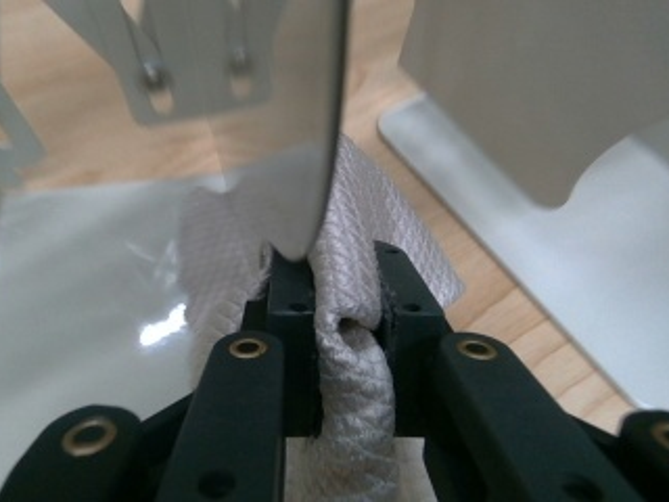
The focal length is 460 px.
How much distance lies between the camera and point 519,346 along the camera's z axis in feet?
0.481

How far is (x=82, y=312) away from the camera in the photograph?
0.134m

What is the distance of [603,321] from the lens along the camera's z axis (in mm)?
154

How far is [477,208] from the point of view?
0.169 m

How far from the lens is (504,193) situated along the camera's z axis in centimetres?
17.4

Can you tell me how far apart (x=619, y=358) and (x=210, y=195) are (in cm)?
14.1

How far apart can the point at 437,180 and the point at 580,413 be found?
3.43 inches

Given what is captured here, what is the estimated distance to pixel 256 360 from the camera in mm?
67

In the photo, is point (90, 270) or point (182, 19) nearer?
point (182, 19)

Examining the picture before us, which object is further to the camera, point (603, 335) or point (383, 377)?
point (603, 335)

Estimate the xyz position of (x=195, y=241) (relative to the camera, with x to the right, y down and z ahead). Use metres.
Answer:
(-0.044, -0.003, 0.140)

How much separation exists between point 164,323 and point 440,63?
13.9cm

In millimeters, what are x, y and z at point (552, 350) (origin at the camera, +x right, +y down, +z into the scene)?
(67, 31, 148)

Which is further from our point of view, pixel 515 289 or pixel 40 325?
pixel 515 289

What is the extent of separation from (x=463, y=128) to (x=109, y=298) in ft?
0.475

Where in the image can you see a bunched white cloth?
[371, 210]

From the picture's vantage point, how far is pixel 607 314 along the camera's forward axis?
0.156 m

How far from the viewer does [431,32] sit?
174mm
